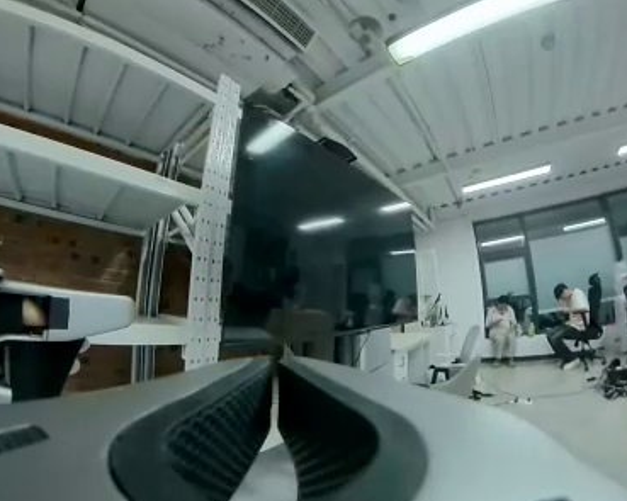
What's the extra depth of point x=473, y=270 beyond point x=447, y=63 (feet)? Digits only. Answer: 8.3
Which object has the greater depth, point x=500, y=304 or point x=145, y=265? Answer: point x=500, y=304
Pick the farther one: point x=371, y=308 or point x=213, y=58. Answer: point x=213, y=58
